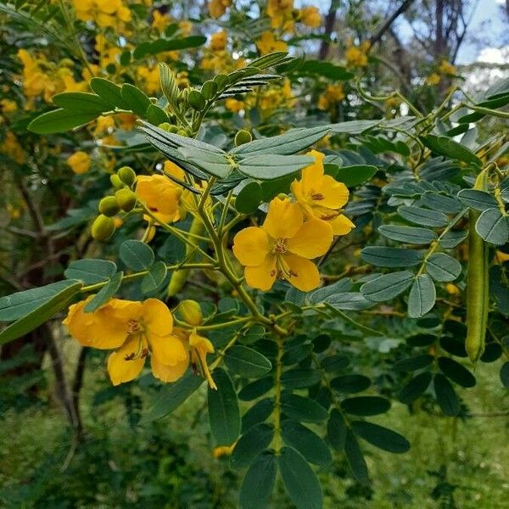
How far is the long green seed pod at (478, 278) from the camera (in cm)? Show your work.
Endpoints: (477, 176), (477, 360)
Physical size ≈ 7.3 cm
Size in the image = 360 − 176 = 184 px
Focal length ≈ 510 px
Depth = focal length × physical size / size in the image = 510 × 7.3 / 184 = 20.2 cm
